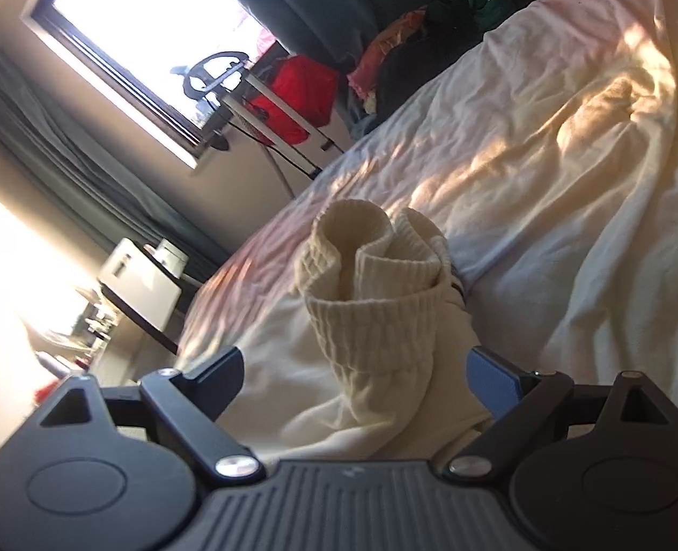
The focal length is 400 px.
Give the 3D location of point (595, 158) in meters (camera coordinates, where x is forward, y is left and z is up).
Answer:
(0.281, -0.219, 0.100)

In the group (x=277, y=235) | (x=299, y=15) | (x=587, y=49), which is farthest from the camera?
(x=299, y=15)

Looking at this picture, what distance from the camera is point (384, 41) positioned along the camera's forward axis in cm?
128.9

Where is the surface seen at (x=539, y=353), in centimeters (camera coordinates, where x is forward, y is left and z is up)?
(22.9, -12.7, -5.1)

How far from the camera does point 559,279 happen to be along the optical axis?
248 mm

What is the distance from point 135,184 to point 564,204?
2.10 m

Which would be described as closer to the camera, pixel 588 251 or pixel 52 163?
pixel 588 251

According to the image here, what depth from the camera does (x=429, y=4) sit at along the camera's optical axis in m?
1.24

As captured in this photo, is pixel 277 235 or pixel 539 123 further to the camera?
pixel 277 235

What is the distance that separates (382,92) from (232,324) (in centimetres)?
85.6

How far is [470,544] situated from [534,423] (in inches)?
1.33

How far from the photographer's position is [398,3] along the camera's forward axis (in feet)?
4.36

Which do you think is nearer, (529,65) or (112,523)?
(112,523)

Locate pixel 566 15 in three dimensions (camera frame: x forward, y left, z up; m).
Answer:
(0.408, -0.318, 0.366)

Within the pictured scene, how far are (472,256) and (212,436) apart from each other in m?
0.30

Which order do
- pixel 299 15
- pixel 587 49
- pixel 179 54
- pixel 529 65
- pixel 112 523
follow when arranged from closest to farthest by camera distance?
pixel 112 523 < pixel 587 49 < pixel 529 65 < pixel 299 15 < pixel 179 54

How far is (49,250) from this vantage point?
5.915ft

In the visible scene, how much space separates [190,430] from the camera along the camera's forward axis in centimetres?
6.9

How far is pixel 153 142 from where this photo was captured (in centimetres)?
183.8

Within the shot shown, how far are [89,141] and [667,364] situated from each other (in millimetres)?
2336

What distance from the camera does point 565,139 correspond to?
323 millimetres

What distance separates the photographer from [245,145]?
182.3cm

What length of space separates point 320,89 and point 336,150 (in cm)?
24.2
